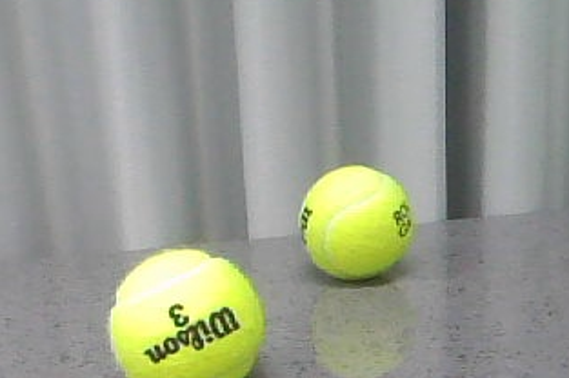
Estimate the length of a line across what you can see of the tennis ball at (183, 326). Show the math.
True size ≈ 6.7 cm
Endpoints: (109, 326), (264, 326)
Apparent size = 264 − 109 = 155 px
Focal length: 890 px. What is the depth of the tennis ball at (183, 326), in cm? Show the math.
Distance = focal length × true size / apparent size = 890 × 6.7 / 155 = 38.5 cm
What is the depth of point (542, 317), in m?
0.457
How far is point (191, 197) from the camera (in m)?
0.681
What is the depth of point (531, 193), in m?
0.664
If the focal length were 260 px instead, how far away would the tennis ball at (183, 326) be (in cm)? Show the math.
Distance = focal length × true size / apparent size = 260 × 6.7 / 155 = 11.2 cm
